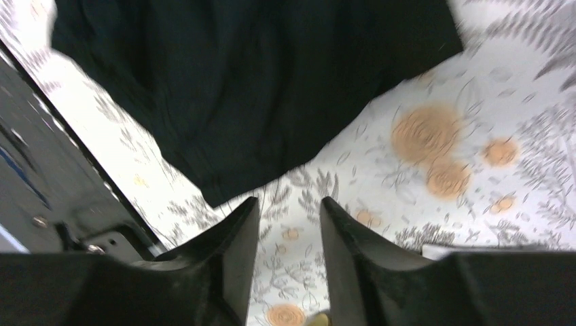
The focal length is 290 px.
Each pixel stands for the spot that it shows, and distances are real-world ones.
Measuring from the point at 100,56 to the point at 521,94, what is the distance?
0.267 m

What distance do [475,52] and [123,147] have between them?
0.250 m

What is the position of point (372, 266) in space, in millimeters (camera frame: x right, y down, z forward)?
(17, 21, 62)

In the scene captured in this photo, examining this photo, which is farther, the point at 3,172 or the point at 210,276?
the point at 3,172

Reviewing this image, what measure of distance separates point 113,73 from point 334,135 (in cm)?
14.9

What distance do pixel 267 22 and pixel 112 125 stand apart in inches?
5.43

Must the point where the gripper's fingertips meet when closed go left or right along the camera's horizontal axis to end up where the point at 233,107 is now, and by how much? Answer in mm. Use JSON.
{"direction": "left", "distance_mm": 35}

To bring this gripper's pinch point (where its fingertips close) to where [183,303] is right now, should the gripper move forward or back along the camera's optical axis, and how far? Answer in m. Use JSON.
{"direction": "back", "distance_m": 0.097}

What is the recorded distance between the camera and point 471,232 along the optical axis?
23.6 centimetres

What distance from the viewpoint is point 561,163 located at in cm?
20.5

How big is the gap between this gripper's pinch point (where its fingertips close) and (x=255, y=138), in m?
0.071

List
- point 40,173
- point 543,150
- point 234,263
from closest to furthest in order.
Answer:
point 234,263
point 543,150
point 40,173

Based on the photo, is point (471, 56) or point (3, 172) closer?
point (471, 56)

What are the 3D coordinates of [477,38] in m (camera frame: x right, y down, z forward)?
(0.111, -0.077, 0.174)

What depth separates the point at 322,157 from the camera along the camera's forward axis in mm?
215

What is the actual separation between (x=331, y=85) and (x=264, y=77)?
1.66 inches

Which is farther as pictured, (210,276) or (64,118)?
(64,118)

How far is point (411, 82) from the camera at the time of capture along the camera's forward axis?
0.188 m

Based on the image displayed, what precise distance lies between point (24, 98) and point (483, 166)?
1.096ft

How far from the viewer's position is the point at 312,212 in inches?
9.33

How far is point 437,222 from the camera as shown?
0.766 feet

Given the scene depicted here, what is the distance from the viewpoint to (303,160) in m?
0.215

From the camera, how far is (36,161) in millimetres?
231

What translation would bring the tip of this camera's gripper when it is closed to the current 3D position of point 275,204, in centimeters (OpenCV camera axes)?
(-1.2, 1.3, 8.7)

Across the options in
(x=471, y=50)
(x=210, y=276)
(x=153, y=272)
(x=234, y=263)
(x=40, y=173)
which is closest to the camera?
(x=153, y=272)

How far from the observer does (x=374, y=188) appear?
22.4 centimetres

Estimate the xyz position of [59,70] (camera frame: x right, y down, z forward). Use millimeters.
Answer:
(-159, -66, 199)
